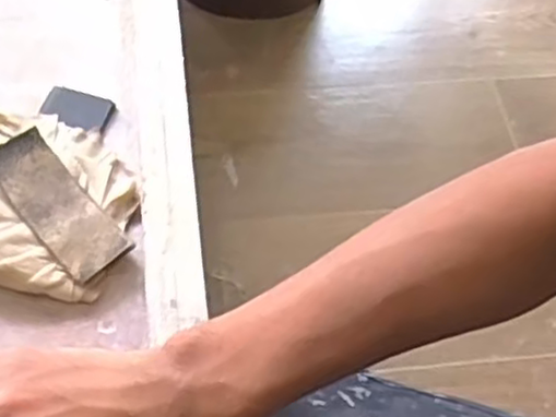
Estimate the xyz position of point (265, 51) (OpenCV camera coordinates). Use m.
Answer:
(-0.017, -0.228, 1.107)

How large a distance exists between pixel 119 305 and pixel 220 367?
0.484ft

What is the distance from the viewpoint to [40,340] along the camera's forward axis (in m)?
0.48

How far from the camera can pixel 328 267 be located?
39.7 centimetres

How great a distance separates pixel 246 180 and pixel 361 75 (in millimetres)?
238

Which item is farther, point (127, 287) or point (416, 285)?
point (127, 287)

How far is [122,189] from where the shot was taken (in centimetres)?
53.4

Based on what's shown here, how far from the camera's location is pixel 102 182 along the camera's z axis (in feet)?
1.76

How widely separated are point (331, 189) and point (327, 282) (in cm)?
60.1

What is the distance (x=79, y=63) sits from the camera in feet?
1.95

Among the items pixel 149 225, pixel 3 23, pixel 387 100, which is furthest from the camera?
pixel 387 100

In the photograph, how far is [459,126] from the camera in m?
1.05

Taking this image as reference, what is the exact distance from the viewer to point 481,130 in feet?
3.44

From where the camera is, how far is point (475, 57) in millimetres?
1113

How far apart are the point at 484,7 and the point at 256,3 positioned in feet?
1.14

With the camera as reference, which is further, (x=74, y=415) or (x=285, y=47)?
(x=285, y=47)

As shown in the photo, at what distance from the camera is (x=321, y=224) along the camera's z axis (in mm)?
959

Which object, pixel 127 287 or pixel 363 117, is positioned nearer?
pixel 127 287

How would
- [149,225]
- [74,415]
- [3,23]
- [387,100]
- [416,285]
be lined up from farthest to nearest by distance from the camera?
[387,100], [3,23], [149,225], [416,285], [74,415]

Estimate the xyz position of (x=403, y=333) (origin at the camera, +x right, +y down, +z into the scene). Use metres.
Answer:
(0.063, 0.063, 0.394)

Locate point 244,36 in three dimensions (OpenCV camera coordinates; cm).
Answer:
(-4.9, -25.2, 111.2)

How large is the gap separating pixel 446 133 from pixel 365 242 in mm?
678

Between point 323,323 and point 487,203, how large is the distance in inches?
4.00
